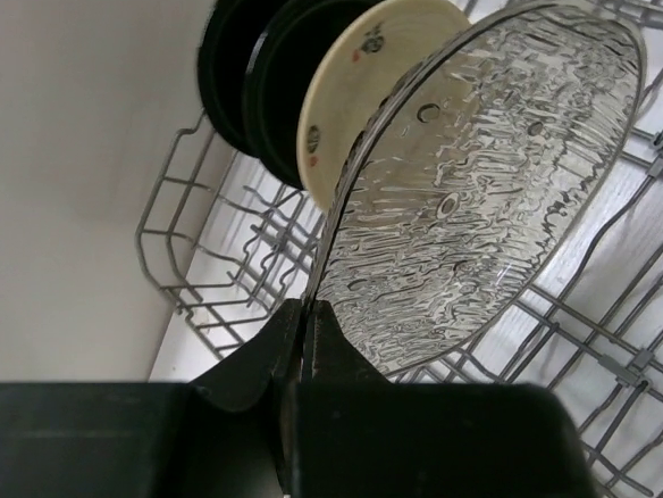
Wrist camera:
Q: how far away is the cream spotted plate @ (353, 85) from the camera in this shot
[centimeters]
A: The depth is 27.4 cm.
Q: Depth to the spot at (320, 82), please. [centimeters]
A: Estimated at 24.9 cm.
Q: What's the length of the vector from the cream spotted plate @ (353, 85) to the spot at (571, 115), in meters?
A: My estimate is 0.140 m.
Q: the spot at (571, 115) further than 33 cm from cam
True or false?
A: False.
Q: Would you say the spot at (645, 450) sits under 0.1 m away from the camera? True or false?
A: False.
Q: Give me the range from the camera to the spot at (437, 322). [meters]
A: The spot at (437, 322) sits about 0.205 m away.
